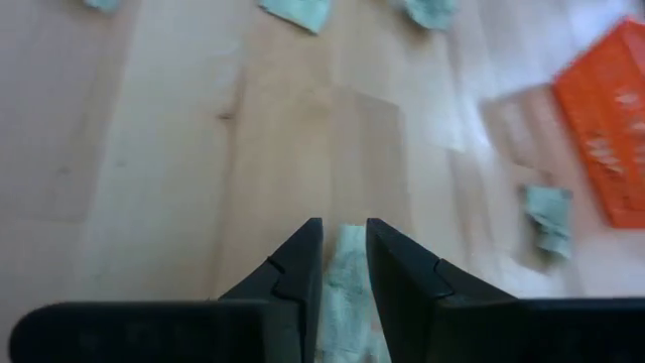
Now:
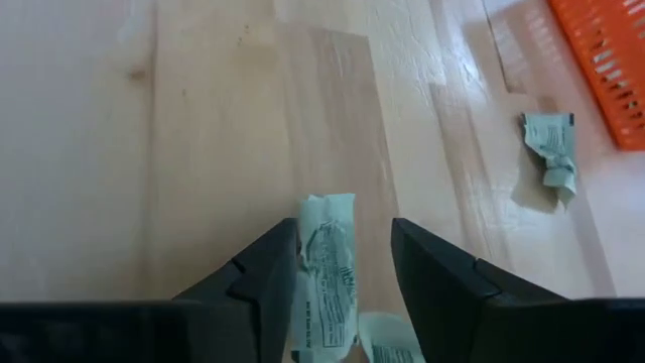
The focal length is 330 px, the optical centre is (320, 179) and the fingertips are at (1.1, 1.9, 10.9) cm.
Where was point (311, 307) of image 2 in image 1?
[335, 316]
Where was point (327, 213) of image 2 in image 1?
[355, 238]
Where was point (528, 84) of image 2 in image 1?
[534, 160]
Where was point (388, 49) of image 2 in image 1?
[416, 116]
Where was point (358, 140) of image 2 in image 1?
[386, 188]
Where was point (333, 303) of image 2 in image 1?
[352, 316]
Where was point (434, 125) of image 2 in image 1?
[449, 184]
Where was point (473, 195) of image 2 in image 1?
[477, 248]
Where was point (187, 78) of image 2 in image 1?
[263, 123]
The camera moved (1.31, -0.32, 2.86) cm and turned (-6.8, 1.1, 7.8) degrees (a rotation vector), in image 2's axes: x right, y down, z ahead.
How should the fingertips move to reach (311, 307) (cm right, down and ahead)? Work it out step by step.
Same point in image 1: (335, 316)
Lens distortion: small
Corrected for the turn = (335, 316) rotated by (6.8, -1.1, -7.8) degrees = (343, 269)
Parallax in y = 269 - 307 = -38 px
Pixels from centre = 269 - 179 = 90 px
Depth = (focal length * move down - pixels from centre * move ahead) / parallax = (330 * (-0.32) - 90 * 2.86) / (-38) = (-105.6 - 257.4) / (-38) = -363 / (-38) = 9.6 cm
Right of the camera = (x - centre x) * depth / focal length = (311 - 320) * 9.6 / 330 = -0.3 cm
Down from the camera = (y - centre y) * depth / focal length = (307 - 179) * 9.6 / 330 = 3.7 cm
Offset = (right, down, depth) - fingertips = (-0.3, 3.7, 9.6) - (1.1, 1.9, 10.9) = (-1.4, 1.8, -1.3) cm
Between the fingers? maybe
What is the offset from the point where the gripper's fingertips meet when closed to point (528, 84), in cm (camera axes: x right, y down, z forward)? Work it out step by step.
Same point in image 1: (534, 160)
Lens distortion: small
Corrected for the turn = (534, 160) rotated by (6.8, -1.1, -7.8) degrees = (522, 92)
Parallax in y = 92 - 84 = 8 px, too small to triangulate
Depth by eye ~ 19.0 cm
Right of the camera ~ 12.2 cm
Down from the camera ~ -5.6 cm
Offset = (right, down, depth) - fingertips = (12.2, -5.6, 19.0) - (1.1, 1.9, 10.9) = (11.1, -7.5, 8.1) cm
Between the fingers? no
